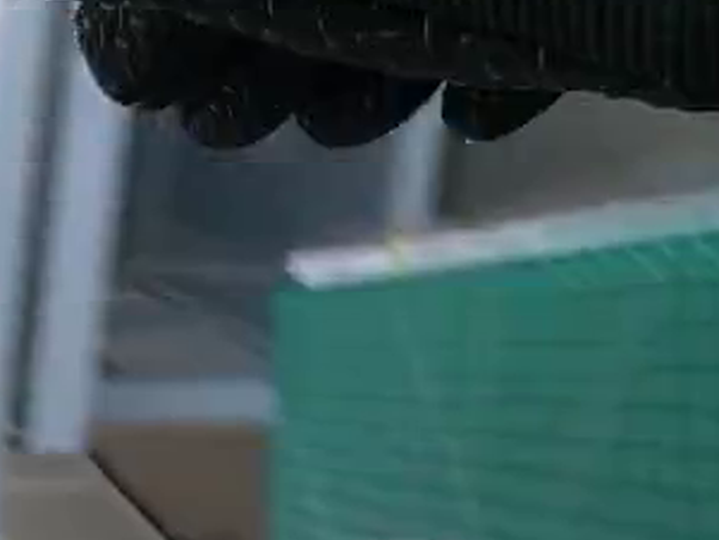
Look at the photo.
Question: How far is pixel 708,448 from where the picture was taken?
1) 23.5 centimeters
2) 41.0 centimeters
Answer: 1)

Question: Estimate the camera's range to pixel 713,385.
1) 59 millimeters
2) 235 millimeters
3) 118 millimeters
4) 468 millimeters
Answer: 2)

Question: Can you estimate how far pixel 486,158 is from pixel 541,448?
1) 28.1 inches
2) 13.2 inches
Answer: 1)

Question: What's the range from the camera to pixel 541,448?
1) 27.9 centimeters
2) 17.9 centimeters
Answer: 1)

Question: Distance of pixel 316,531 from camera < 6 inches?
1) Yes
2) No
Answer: 2)

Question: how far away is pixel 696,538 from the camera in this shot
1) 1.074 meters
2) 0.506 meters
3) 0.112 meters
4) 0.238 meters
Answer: 4)

